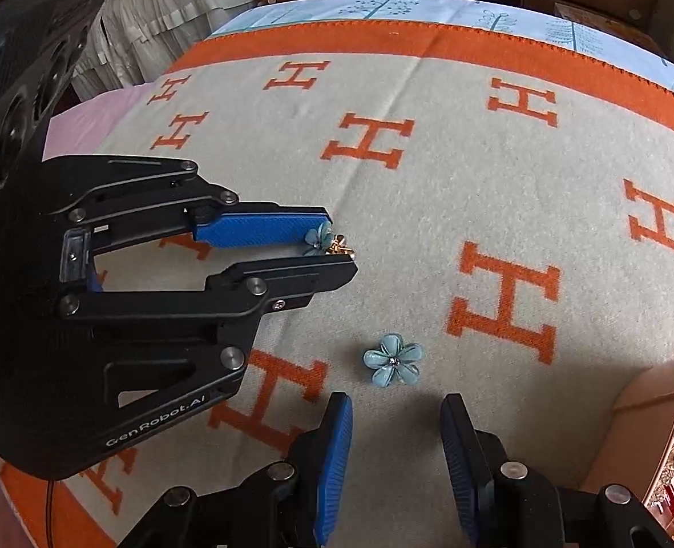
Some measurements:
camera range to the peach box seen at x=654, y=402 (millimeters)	73
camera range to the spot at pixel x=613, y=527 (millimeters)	40
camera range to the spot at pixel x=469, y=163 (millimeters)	172
